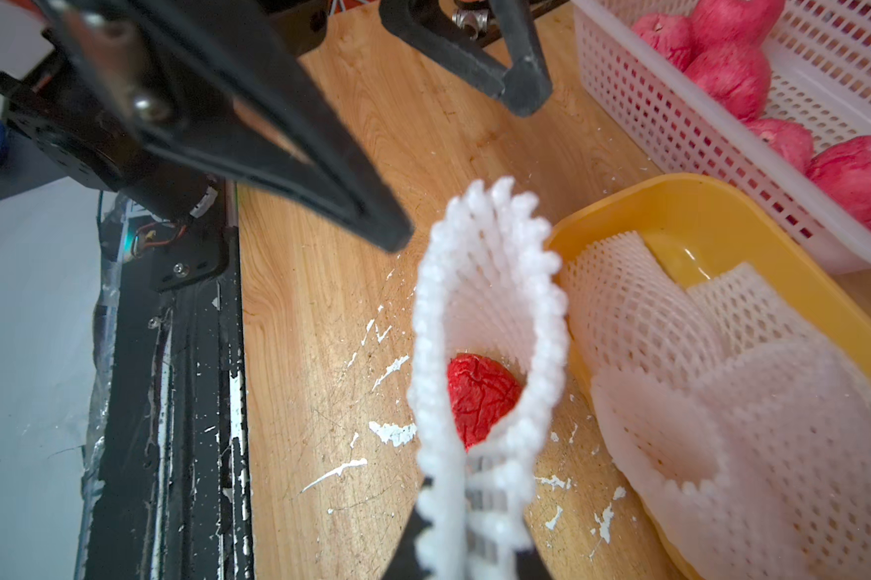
[request] How much do the fingers need to go left or right to get in line with the small round pinkish-red apple at column 662, row 29?
[reply] right 7.1 inches
[request] The yellow tray at column 702, row 228: still ahead of the fingertips after they advance 5 inches in the direction they face? Return a boolean.
[reply] true
[request] How far forward of the tool tip is the red apple at column 735, row 15, along the tool axis?
[reply] 12.7 inches
[request] Relative to the hand, does the yellow tray at column 702, row 228 fall on the left or right?
[reply] right
[request] How much do I need to move up or down, in my own frame, to center the gripper on the small round pinkish-red apple at column 662, row 29?
[reply] up 5.7 inches
